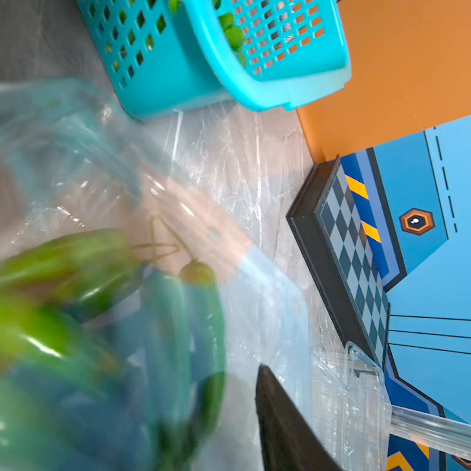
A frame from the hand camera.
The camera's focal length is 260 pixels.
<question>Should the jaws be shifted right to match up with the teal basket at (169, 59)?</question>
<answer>no</answer>
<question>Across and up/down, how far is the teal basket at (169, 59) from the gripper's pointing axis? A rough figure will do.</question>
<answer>2 centimetres to the left / 10 centimetres up</answer>
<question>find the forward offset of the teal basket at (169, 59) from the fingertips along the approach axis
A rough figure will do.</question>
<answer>11 centimetres</answer>
